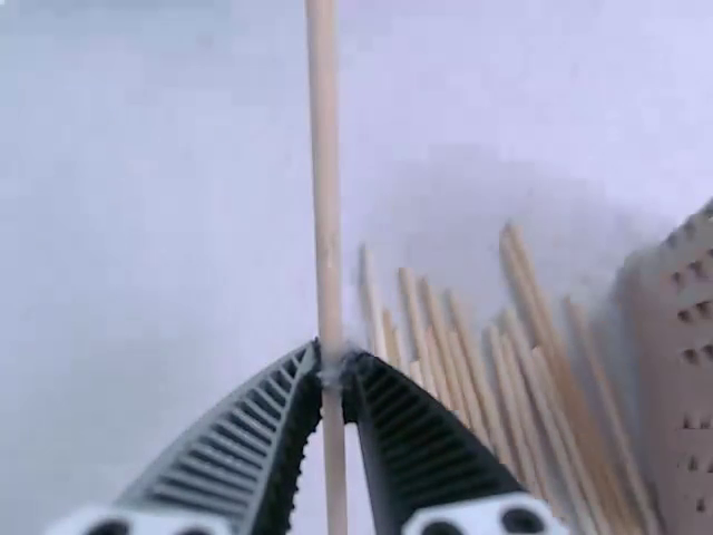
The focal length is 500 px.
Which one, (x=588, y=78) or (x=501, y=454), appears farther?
(x=588, y=78)

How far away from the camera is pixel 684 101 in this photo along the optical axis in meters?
0.269

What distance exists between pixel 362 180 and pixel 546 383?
14.5 centimetres

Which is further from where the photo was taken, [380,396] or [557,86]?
[557,86]

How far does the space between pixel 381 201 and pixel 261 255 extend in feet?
0.247

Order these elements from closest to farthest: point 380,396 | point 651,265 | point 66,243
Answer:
point 380,396, point 651,265, point 66,243

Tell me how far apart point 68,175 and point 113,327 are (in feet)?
0.350

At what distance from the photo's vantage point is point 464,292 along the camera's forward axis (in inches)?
10.38

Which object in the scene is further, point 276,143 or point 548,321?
point 276,143

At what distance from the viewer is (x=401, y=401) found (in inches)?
4.17

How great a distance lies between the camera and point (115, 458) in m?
0.269

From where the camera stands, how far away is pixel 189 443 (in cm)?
9.2

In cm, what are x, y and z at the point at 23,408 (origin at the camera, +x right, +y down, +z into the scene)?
(-18.9, 7.9, 28.5)

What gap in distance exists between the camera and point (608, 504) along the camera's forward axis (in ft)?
0.744

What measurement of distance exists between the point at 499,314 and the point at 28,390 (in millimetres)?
266

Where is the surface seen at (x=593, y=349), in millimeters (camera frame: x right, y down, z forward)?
(115, 39, 247)

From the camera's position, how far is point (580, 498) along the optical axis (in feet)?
0.751

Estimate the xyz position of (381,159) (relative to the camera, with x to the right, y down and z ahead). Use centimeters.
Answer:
(1.4, -6.3, 28.9)

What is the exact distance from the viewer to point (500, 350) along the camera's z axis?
25.2 centimetres

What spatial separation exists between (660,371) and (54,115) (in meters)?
0.382

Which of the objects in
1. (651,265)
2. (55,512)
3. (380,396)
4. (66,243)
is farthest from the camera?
(66,243)

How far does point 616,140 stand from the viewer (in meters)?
0.270

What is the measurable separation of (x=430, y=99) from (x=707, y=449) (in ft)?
0.708
